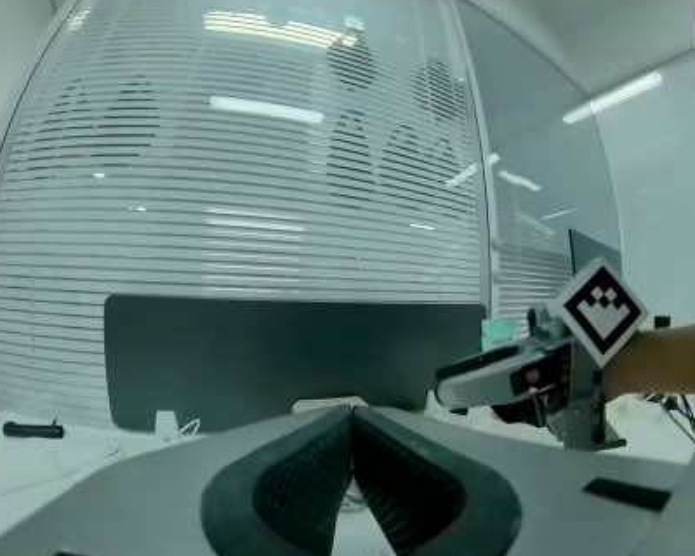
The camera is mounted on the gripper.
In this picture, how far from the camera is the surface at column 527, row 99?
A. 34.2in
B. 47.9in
A. 34.2in
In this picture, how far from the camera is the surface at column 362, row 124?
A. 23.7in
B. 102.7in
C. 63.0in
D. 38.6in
A. 23.7in
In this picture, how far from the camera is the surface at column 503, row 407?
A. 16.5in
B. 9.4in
B. 9.4in
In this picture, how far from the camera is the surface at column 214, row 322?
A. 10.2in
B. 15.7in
B. 15.7in
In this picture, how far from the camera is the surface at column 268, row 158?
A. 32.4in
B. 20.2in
B. 20.2in
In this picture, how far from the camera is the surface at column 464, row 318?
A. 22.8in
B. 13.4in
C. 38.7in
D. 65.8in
A. 22.8in
